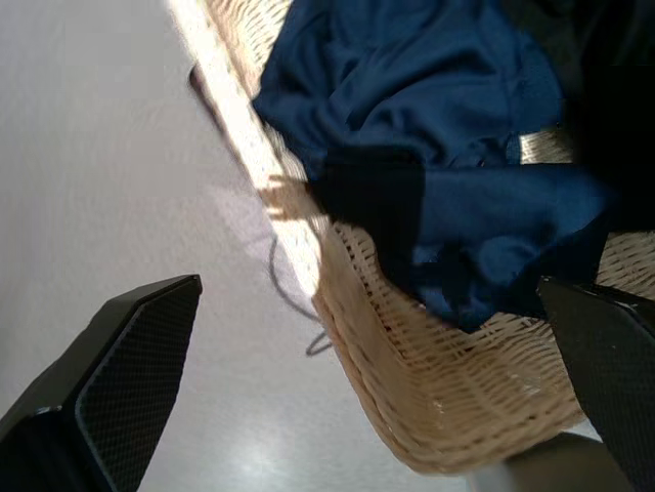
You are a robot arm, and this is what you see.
> The spot at (96, 188) and the spot at (110, 326): which of them is farther from the lens?
The spot at (96, 188).
